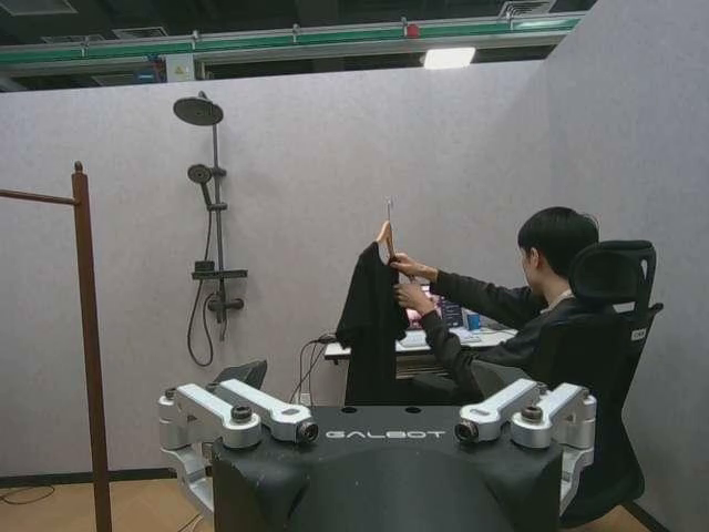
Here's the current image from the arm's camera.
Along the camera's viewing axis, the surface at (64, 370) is 192 cm out.
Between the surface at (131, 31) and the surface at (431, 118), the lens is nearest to the surface at (431, 118).
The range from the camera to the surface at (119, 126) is 194 cm.
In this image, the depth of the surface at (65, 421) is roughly 191 cm.
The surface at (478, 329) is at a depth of 178 cm.
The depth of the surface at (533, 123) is 199 cm.
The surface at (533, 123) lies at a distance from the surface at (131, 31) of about 370 cm.
